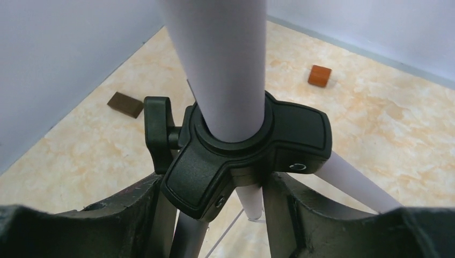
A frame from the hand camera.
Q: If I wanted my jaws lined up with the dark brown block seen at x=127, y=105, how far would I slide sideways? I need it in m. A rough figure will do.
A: left: 0.17
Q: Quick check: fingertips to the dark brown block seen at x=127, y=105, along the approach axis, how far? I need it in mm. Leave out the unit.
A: 210
